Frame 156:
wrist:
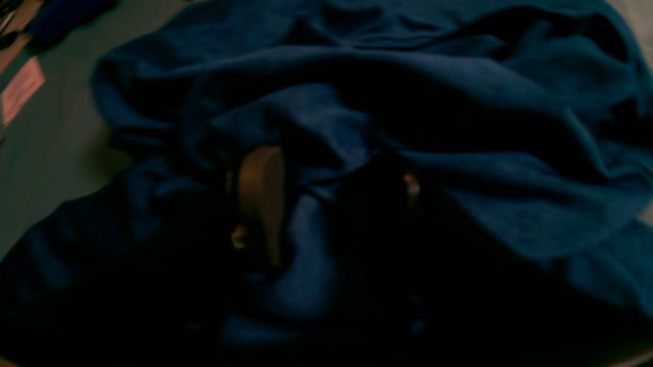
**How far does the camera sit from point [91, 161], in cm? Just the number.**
23.7

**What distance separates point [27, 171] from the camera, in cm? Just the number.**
25.7

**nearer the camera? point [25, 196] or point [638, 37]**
point [638, 37]

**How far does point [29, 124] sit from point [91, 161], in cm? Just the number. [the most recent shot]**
13.6

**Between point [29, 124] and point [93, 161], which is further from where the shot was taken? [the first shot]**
point [29, 124]

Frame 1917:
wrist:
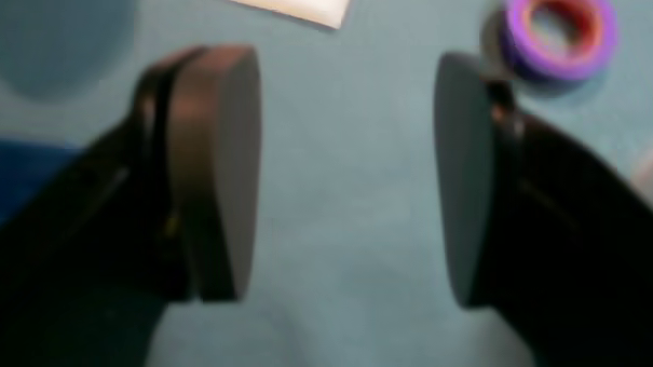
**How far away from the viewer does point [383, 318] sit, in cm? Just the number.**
23.6

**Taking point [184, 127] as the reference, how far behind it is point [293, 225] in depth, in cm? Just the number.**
15.9

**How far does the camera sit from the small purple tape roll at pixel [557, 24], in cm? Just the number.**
27.0

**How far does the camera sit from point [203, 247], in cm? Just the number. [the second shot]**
8.9

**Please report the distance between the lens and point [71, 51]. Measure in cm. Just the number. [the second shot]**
25.2

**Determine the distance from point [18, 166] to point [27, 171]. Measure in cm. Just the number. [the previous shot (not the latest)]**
2.2

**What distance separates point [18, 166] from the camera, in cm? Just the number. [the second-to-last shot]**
26.6

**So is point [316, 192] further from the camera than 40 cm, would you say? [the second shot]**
Nope.

